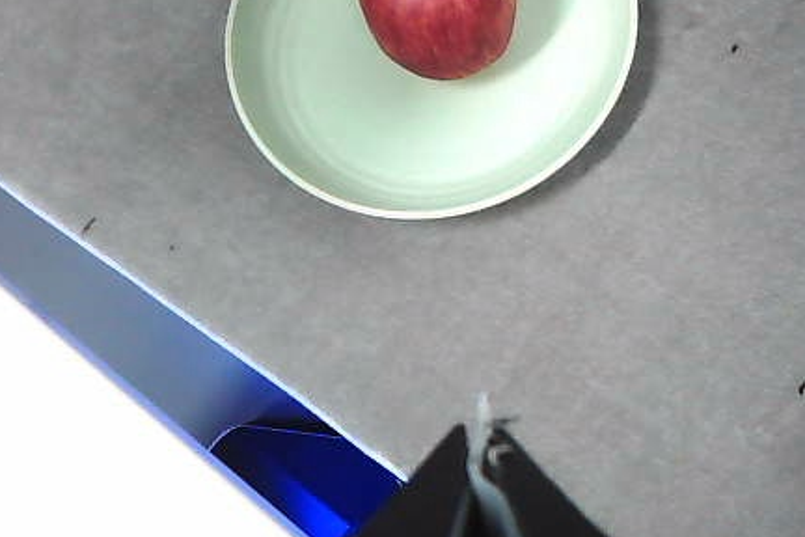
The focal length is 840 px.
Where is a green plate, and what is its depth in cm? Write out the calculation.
Pixel: (429, 138)
Opposite edges: (226, 34), (636, 34)
Size in pixels = 636 − 226 = 410 px
True size ≈ 19.9 cm
Distance from the camera = focal length × true size ÷ size in pixels = 840 × 19.9 ÷ 410 = 40.8 cm
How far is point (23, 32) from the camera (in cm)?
46.1
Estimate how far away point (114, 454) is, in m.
0.390
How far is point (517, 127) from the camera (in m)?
0.407
